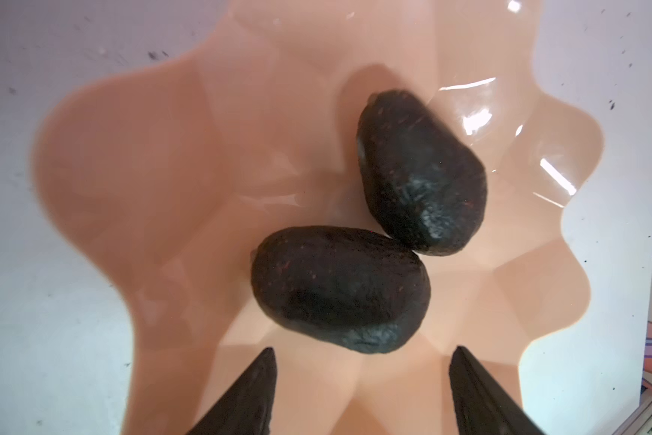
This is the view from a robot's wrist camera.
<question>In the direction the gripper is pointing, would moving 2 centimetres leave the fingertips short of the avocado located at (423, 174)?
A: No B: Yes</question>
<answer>B</answer>
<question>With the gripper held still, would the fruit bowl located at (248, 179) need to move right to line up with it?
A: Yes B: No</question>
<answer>A</answer>
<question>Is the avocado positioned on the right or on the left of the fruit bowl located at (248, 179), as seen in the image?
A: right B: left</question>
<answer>A</answer>
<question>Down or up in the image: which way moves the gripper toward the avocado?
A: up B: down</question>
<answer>A</answer>
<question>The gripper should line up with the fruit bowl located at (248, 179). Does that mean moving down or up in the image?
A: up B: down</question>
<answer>A</answer>
